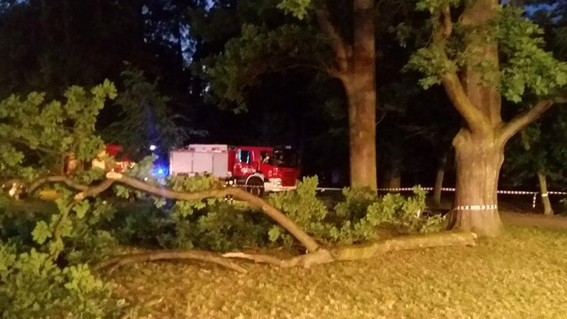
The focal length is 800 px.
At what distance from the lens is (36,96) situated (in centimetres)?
935

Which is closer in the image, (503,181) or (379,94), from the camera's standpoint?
(379,94)

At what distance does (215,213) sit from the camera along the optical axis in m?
13.0

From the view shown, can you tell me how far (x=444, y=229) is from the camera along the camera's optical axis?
50.9 ft

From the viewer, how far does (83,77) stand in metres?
33.5

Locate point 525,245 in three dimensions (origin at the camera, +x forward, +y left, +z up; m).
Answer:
(14.86, -4.53, -1.61)

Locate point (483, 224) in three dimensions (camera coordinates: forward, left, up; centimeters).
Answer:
(1566, -394, -128)

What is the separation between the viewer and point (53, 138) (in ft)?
30.7

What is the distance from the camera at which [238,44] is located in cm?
1598

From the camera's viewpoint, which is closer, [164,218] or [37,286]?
[37,286]

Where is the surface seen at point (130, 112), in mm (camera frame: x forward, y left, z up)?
(29696, 5713, 1730)

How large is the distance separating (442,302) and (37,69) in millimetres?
28268

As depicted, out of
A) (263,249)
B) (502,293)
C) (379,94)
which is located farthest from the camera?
(379,94)

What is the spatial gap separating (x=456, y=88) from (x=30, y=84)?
23573 mm

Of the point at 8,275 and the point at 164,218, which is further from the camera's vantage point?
the point at 164,218

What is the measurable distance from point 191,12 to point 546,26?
8418 mm

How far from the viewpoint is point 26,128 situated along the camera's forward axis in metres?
9.20

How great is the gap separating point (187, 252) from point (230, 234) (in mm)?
2025

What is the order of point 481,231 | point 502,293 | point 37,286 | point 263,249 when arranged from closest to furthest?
1. point 37,286
2. point 502,293
3. point 263,249
4. point 481,231

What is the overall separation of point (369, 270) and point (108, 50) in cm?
2571

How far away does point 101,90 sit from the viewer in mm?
9252

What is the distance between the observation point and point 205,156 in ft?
98.8

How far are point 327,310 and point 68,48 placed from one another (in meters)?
27.0
